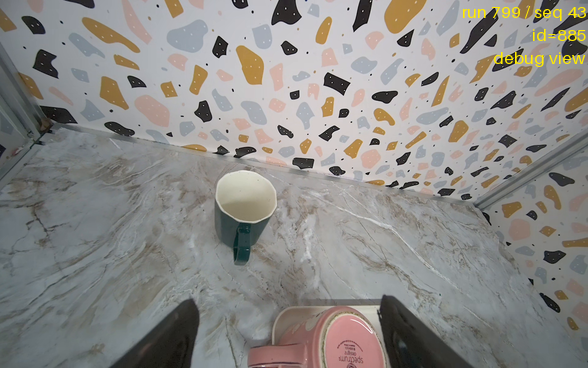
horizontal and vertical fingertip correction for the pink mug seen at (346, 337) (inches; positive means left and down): -2.4, +5.1
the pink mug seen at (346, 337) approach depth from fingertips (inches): 2.6
